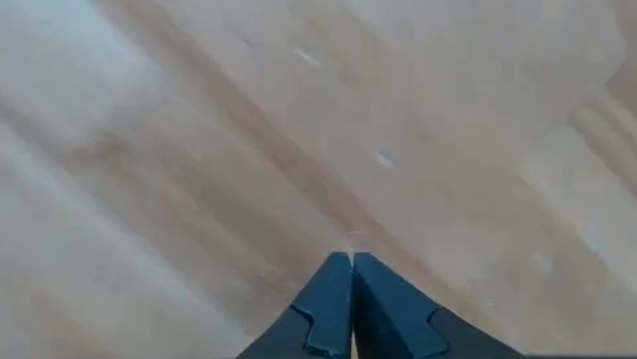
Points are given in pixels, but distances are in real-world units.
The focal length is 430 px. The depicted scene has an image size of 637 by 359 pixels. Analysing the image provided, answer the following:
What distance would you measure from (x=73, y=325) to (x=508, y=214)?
0.133 metres

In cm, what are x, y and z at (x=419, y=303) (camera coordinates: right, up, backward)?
(1.8, -2.2, -7.6)

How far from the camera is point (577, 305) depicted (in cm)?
11.9

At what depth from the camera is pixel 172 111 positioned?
114 millimetres

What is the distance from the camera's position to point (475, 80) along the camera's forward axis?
0.353 ft

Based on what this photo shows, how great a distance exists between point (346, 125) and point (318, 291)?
0.156ft

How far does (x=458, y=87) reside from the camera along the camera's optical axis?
10.8 centimetres

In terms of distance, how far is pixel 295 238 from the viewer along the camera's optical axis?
0.120 metres

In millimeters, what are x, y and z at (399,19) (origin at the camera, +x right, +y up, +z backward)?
(19, 38, -105)

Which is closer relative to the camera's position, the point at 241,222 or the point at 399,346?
the point at 399,346

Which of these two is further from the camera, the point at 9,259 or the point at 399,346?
the point at 9,259

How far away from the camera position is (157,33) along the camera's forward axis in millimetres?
109

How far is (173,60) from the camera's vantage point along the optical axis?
111mm

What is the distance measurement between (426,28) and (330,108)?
0.030 m

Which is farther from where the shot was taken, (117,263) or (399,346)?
(117,263)

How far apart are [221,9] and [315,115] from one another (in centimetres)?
3.4

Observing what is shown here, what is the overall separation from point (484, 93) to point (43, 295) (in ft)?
0.459

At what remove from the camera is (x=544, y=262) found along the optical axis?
117mm

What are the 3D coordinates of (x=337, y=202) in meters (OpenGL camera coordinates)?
(0.005, -0.006, -0.117)

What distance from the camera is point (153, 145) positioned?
0.382 ft

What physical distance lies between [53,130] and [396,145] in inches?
3.66
